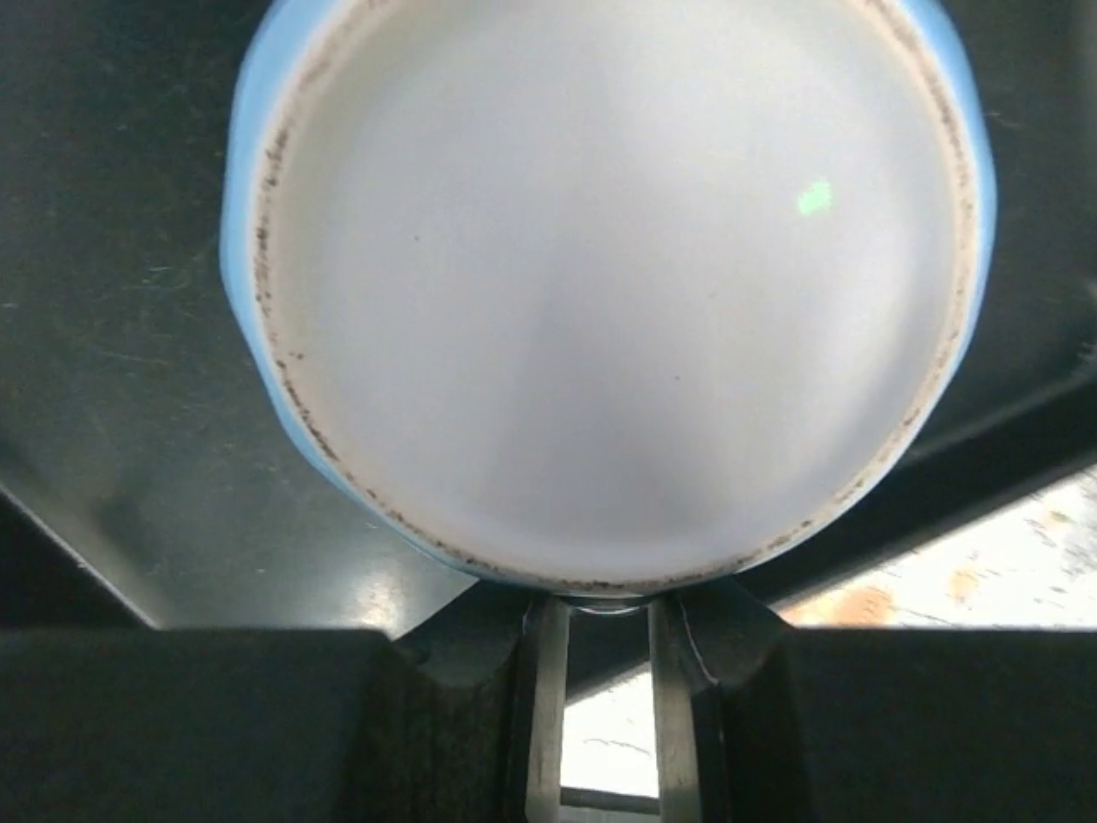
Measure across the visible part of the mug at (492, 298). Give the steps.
Real size ≈ 7.5 cm
Edges: (230, 298), (979, 298)
Size in pixels = 979 − 230 = 749 px
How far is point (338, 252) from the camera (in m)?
0.067
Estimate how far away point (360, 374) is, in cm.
7.1
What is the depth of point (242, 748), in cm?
3.0
